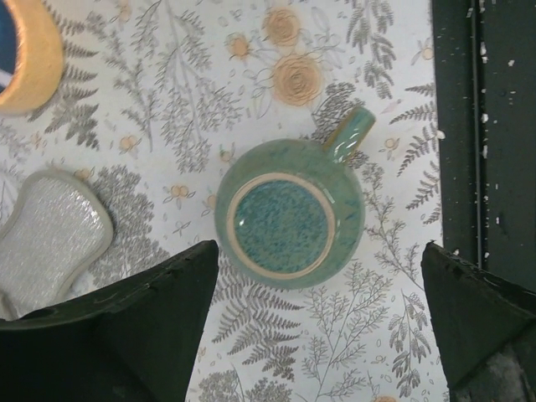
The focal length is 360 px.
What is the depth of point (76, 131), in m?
0.323
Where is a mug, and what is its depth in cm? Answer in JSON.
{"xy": [290, 209], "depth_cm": 22.9}
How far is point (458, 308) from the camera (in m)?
0.107
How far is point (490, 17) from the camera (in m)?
0.264
